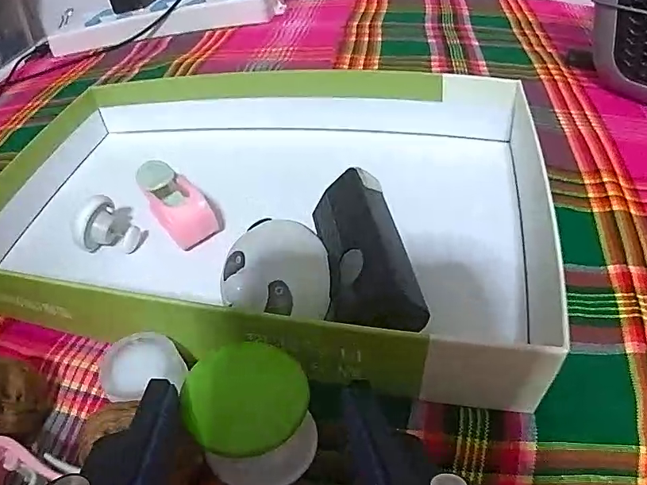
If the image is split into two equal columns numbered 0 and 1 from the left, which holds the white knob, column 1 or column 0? column 0
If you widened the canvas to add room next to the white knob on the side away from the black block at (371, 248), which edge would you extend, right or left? left
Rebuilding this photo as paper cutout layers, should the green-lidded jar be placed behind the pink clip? no
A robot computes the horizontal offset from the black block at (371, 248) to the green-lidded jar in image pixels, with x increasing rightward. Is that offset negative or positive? negative
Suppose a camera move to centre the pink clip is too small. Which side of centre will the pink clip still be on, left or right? left
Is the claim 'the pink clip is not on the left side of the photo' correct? no
